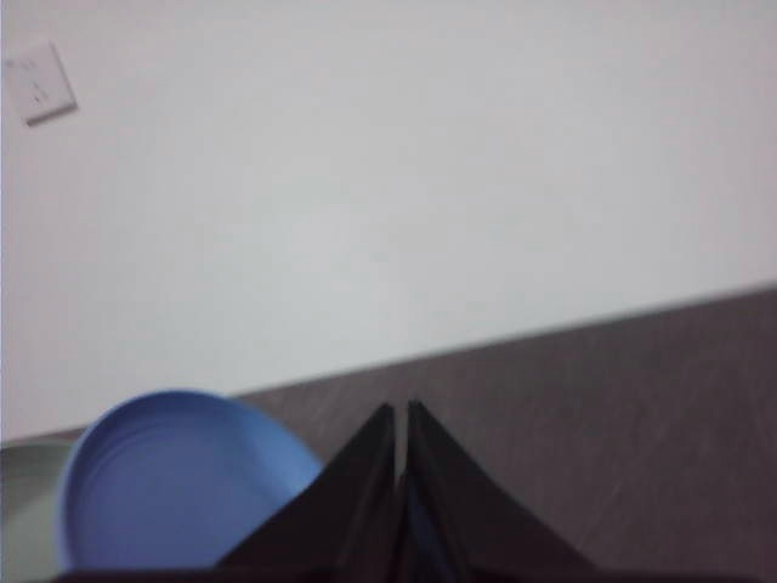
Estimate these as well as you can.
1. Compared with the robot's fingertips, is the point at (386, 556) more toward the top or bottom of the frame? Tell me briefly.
The point at (386, 556) is closer to the bottom edge than the robot's fingertips.
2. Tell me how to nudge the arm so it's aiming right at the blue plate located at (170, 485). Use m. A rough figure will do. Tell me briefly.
Move the gripper 0.14 m left and 0.16 m down.
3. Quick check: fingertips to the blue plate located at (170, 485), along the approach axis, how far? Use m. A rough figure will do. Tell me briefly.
Still 0.17 m.
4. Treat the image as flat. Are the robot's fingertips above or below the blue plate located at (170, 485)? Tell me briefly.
The robot's fingertips appear above the blue plate located at (170, 485) in the image.
